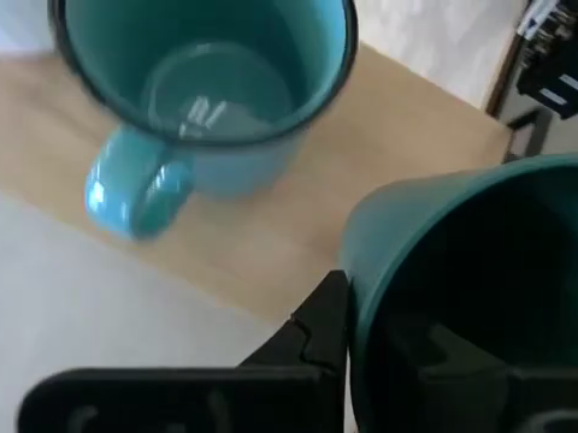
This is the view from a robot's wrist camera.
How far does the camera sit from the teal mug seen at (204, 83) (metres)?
0.235
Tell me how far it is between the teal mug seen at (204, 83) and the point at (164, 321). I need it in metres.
0.244
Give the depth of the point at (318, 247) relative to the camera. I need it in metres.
0.238
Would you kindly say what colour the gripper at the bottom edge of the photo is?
The gripper is black.
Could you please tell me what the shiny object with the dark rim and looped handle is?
It is a teal mug.
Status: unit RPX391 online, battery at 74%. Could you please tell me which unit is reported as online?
RPX391
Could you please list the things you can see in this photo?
I can see a teal mug with a handle, another teal cup or mug, a light brown board, a pale surface, a black gripper and some dark objects in the top right corner.
